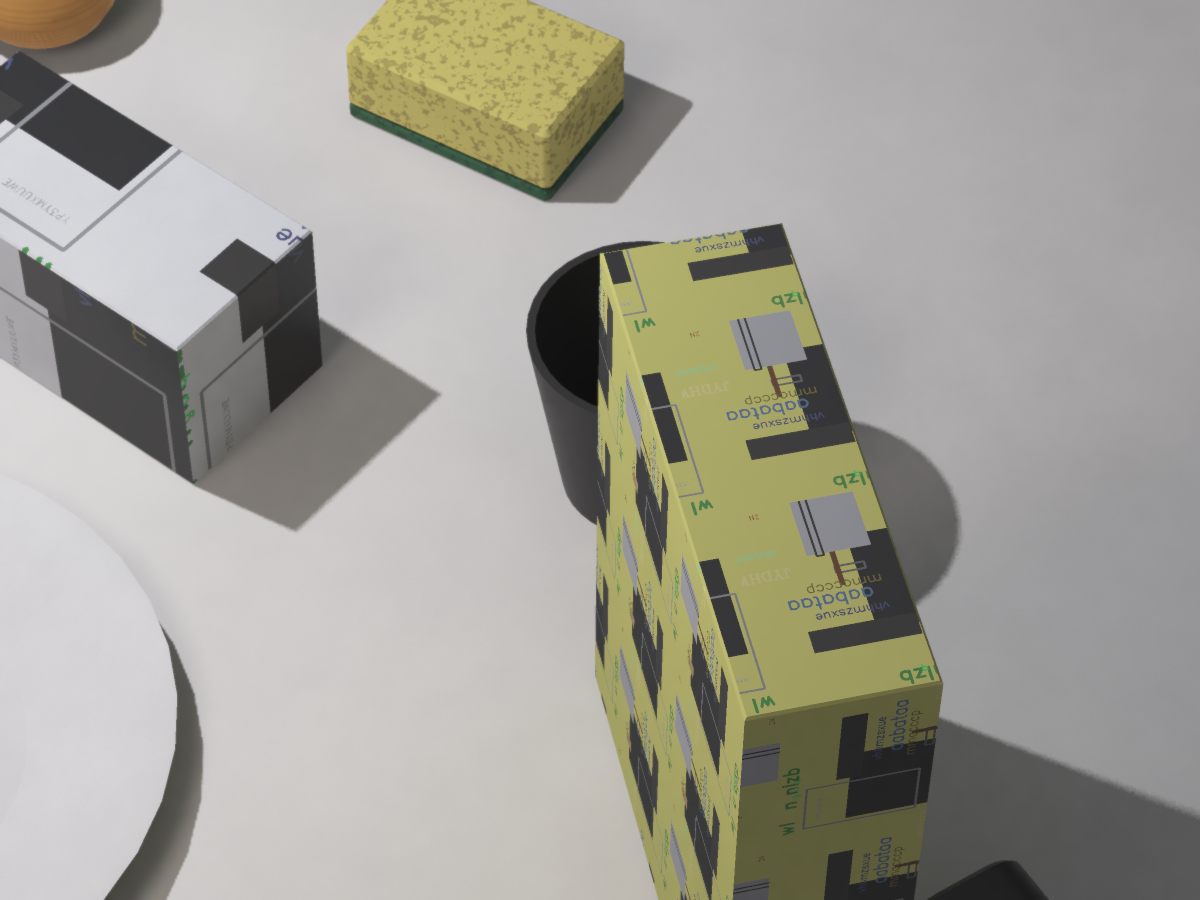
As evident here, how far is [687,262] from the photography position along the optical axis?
1.12m

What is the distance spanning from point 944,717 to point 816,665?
25.9 centimetres

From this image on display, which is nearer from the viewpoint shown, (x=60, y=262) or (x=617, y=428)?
(x=617, y=428)

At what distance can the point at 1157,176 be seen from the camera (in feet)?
4.70

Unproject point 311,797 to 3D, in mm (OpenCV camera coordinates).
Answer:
(-95, 114, 1258)

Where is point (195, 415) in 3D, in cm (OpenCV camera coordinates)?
(-13.9, -1.2, 131.4)

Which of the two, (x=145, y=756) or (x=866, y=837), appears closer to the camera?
(x=866, y=837)

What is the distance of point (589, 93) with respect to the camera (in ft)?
4.63

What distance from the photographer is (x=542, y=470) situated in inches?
52.92

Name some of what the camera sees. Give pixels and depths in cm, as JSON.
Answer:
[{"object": "box", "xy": [144, 277], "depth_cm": 130.1}]

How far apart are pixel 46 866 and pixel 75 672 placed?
0.08m

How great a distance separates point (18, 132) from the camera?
134.2 cm

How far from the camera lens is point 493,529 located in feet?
4.36

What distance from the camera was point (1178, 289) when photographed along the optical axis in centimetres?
139.9

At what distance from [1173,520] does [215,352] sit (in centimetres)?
33.7

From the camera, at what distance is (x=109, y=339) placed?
1.31 metres

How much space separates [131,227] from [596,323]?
6.42 inches
